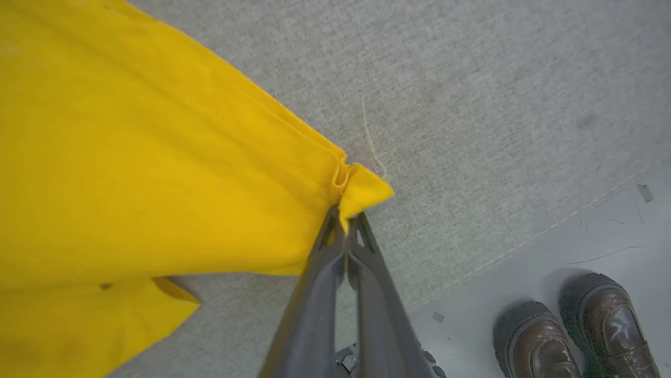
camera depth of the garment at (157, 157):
9.4 centimetres.
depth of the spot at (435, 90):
10.1 centimetres.
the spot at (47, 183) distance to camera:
9.0 centimetres.
